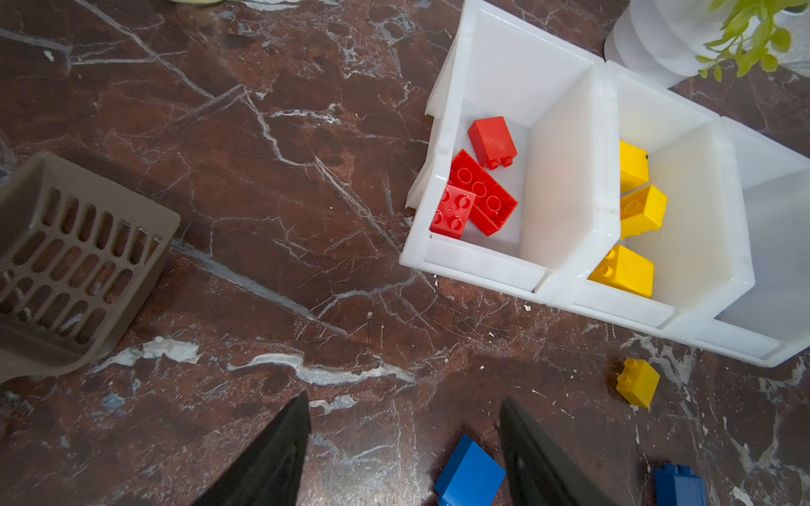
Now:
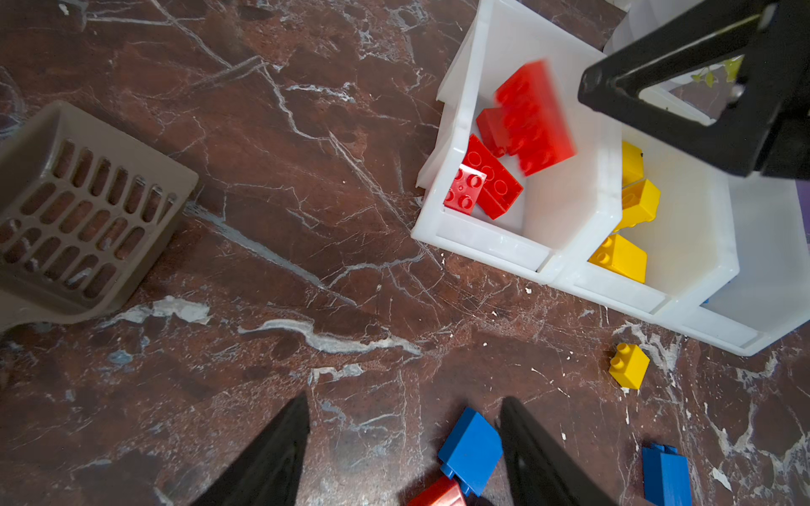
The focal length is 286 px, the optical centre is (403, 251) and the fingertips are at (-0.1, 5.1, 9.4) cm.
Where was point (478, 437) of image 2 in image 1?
[476, 466]
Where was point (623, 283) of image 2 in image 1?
[628, 299]
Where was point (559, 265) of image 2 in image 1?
[557, 284]
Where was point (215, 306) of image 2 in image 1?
[204, 344]
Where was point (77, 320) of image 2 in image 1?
[67, 371]
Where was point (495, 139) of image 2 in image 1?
[487, 151]
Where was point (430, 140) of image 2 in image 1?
[420, 157]
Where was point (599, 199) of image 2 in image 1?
[595, 216]
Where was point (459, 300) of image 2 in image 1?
[453, 322]
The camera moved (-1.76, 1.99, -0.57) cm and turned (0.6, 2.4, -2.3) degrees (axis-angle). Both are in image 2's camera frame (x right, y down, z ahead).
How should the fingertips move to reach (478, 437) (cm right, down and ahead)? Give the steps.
Same point in image 1: (476, 466)
Lens distortion: small
Without the rotation = (476, 466) rotated by (-0.6, -2.4, 2.3) degrees = (455, 471)
Shift in y = 471 - 437 = 34 px
Pixels from centre = 471 - 251 = 220 px
Depth = (focal length * move down - pixels from centre * move ahead) / shift = (286 * 1.99 - 220 * (-0.57)) / 34 = (569.14 - (-125.4)) / 34 = 694.54 / 34 = 20.4 cm
Right of the camera ~ 5.4 cm
Down from the camera ~ 12.5 cm
From the fingertips = (right, down, depth) - fingertips = (5.4, 12.5, 20.4) - (-0.1, 5.1, 9.4) = (5.5, 7.4, 11.0) cm
Between the fingers? no
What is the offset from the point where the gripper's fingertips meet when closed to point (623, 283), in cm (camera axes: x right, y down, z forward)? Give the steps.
Same point in image 1: (628, 299)
Lens distortion: small
Without the rotation = (628, 299) rotated by (-0.6, -2.4, 2.3) degrees = (608, 309)
Shift in y = 309 - 283 = 26 px
Pixels from centre = 309 - 251 = 58 px
Depth = (focal length * move down - pixels from centre * move ahead) / shift = (286 * 1.99 - 58 * (-0.57)) / 26 = (569.14 - (-33.06)) / 26 = 602.2 / 26 = 23.2 cm
Right of the camera = (x - centre x) * depth / focal length = (623 - 403) * 23.2 / 286 = 17.8 cm
Down from the camera = (y - centre y) * depth / focal length = (283 - 251) * 23.2 / 286 = 2.6 cm
From the fingertips = (right, down, depth) - fingertips = (17.8, 2.6, 23.2) - (-0.1, 5.1, 9.4) = (17.9, -2.5, 13.8) cm
Between the fingers? no
